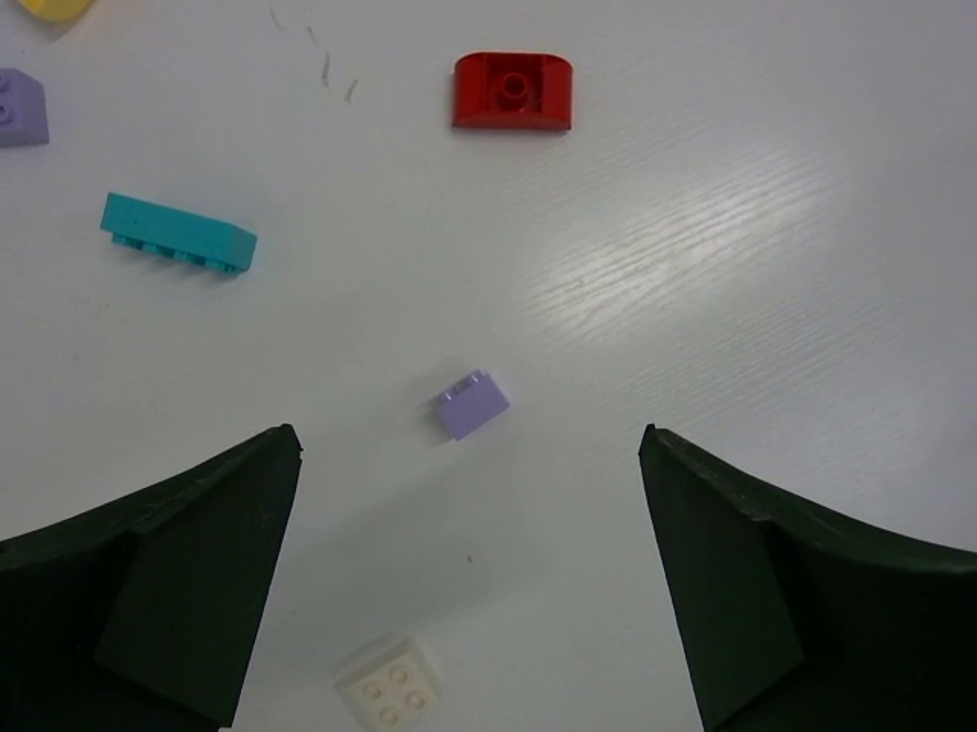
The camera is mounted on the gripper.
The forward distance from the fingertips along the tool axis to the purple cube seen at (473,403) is 94 mm.
